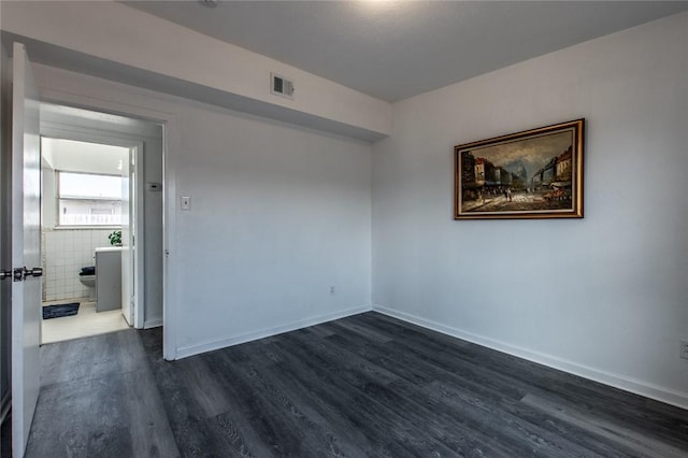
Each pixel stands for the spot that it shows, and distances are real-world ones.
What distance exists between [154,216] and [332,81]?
2483mm

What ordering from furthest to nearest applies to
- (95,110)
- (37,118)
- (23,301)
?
(95,110) → (37,118) → (23,301)

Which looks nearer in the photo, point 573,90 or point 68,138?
point 573,90

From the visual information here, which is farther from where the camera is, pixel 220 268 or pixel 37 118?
pixel 220 268

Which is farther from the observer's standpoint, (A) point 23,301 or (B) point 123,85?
(B) point 123,85

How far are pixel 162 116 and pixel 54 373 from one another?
221 cm

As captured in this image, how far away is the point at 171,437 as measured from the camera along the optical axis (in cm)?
178

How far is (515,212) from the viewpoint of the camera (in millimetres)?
2822

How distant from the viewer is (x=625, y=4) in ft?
6.63

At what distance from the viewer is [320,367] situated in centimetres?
264

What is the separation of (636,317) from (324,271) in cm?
279

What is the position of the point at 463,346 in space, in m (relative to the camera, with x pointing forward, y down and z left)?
(3.05, 1.13, -1.15)

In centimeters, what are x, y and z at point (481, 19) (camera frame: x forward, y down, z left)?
(223, -146, -96)

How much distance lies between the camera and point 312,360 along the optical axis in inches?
108

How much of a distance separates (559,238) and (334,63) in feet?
8.01

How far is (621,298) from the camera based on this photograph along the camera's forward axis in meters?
2.31

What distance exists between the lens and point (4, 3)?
1784 mm

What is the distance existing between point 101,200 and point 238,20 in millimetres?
4767

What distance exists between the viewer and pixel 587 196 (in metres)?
2.44

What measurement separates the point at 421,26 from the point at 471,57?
68cm

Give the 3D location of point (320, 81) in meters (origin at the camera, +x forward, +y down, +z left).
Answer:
(3.21, -1.49, 0.23)

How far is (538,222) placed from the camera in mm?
2705

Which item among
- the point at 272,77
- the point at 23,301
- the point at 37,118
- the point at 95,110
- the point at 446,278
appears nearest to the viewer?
the point at 23,301
